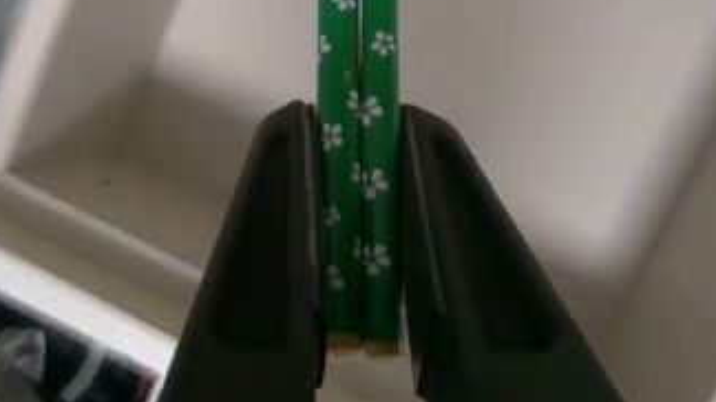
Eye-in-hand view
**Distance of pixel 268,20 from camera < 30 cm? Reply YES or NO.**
NO

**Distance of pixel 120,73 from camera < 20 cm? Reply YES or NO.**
NO

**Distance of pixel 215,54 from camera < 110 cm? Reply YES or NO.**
YES

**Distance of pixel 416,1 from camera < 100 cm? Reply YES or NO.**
YES

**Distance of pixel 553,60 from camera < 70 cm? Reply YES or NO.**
YES

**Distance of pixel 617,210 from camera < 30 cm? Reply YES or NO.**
NO

